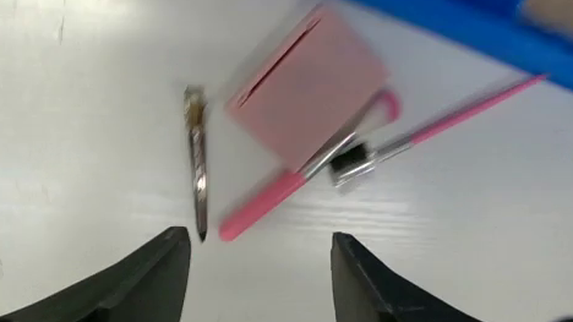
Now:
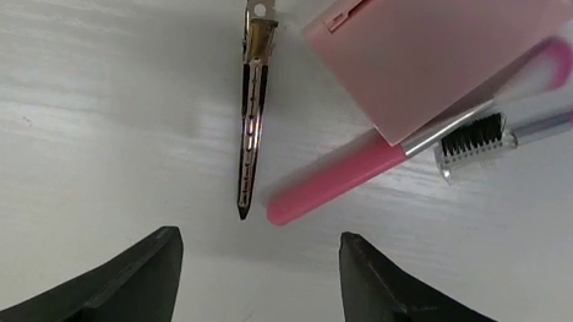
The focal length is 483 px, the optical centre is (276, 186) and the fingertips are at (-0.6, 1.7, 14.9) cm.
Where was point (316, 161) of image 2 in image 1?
[246, 191]
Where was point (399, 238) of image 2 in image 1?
[317, 239]
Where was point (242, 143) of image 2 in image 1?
[194, 186]
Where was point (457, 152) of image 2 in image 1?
[344, 171]
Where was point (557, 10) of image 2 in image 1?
[378, 74]
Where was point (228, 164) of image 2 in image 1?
[185, 203]
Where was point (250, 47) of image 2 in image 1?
[191, 121]
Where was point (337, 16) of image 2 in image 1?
[243, 95]
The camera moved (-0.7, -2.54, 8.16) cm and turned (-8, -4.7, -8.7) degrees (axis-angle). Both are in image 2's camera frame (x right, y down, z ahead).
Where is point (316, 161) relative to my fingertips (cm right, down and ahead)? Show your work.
In image 1: (246, 191)
Lens distortion: small
Without the rotation = (246, 191) rotated by (8, 4.7, 8.7) degrees = (290, 122)
Shift in y = 122 - 161 = -39 px
Pixels from centre = 122 - 186 = -64 px
Depth = (focal length * move down - pixels from centre * move ahead) / shift = (483 * (-2.54) - (-64) * 8.16) / (-39) = (-1226.82 - (-522.24)) / (-39) = -704.58 / (-39) = 18.1 cm
Right of the camera = (x - centre x) * depth / focal length = (316 - 276) * 18.1 / 483 = 1.5 cm
Down from the camera = (y - centre y) * depth / focal length = (161 - 186) * 18.1 / 483 = -0.9 cm
From the fingertips = (right, down, depth) - fingertips = (1.5, -0.9, 18.1) - (-0.6, 1.7, 14.9) = (2.1, -2.6, 3.2) cm
Between the fingers? no
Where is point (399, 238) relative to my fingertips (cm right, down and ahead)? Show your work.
In image 1: (317, 239)
Lens distortion: small
Without the rotation = (317, 239) rotated by (8, 4.7, 8.7) degrees = (353, 180)
Shift in y = 180 - 238 = -58 px
Pixels from centre = 180 - 186 = -6 px
Depth = (focal length * move down - pixels from centre * move ahead) / shift = (483 * (-2.54) - (-6) * 8.16) / (-58) = (-1226.82 - (-48.96)) / (-58) = -1177.86 / (-58) = 20.3 cm
Right of the camera = (x - centre x) * depth / focal length = (399 - 276) * 20.3 / 483 = 5.2 cm
Down from the camera = (y - centre y) * depth / focal length = (238 - 186) * 20.3 / 483 = 2.2 cm
From the fingertips = (right, down, depth) - fingertips = (5.2, 2.2, 20.3) - (-0.6, 1.7, 14.9) = (5.8, 0.5, 5.4) cm
Between the fingers? no
